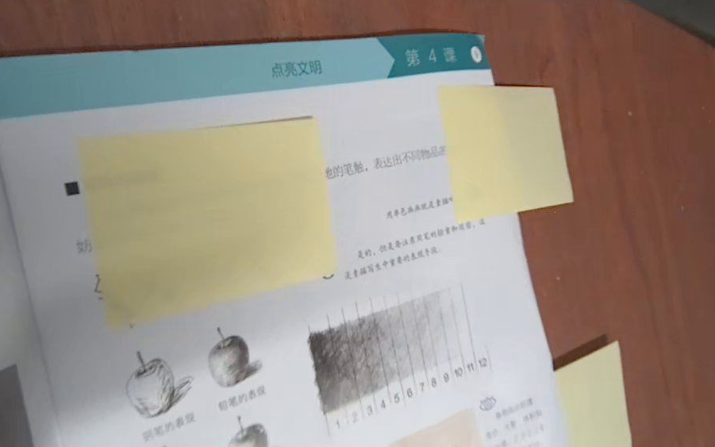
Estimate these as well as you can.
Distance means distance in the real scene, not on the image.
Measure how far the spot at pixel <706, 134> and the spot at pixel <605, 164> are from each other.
About 9.6 cm
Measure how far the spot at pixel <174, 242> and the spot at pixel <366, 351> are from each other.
About 7.5 cm
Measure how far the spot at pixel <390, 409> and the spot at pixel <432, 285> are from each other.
About 4.5 cm
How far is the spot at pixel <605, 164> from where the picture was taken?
About 26.4 cm
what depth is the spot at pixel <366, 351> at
About 19.0 cm
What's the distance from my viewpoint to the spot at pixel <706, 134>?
About 31.0 cm
